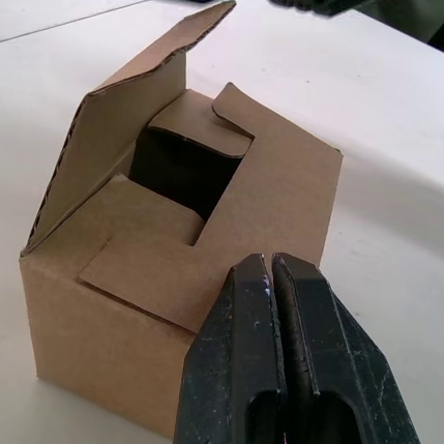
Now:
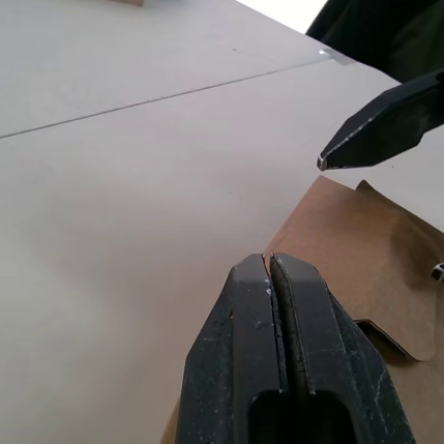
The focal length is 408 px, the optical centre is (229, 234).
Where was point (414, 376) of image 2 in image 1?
hidden
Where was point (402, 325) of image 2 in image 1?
hidden
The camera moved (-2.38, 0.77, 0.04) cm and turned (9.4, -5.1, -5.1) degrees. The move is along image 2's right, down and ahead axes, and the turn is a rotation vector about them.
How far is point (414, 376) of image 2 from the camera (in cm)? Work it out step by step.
Match in image 1: hidden, so can't triangulate
Estimated depth ~ 10.8 cm
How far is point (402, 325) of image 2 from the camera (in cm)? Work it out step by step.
Match in image 1: hidden, so can't triangulate
Estimated depth ~ 11.3 cm
